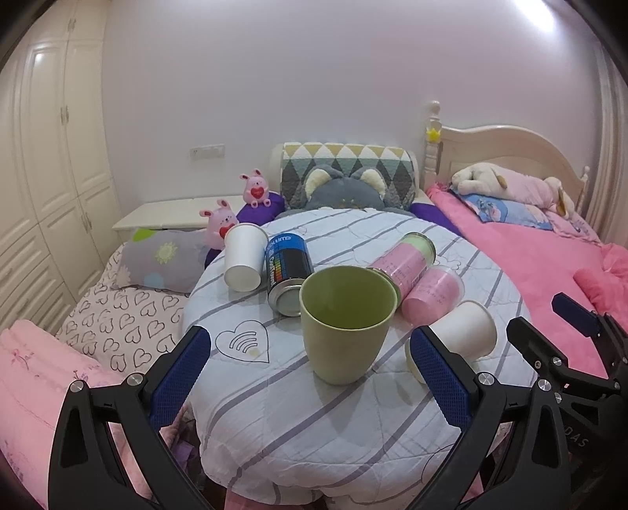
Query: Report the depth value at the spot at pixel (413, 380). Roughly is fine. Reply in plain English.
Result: It's about 22 cm away.
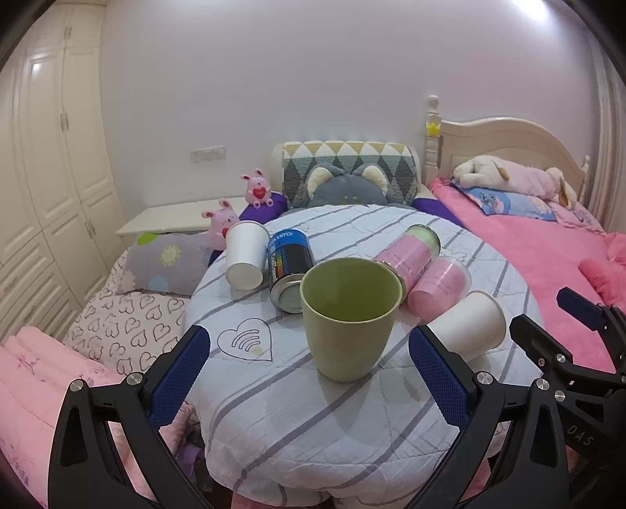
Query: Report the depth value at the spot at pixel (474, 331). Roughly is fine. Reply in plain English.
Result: It's about 18 cm away.
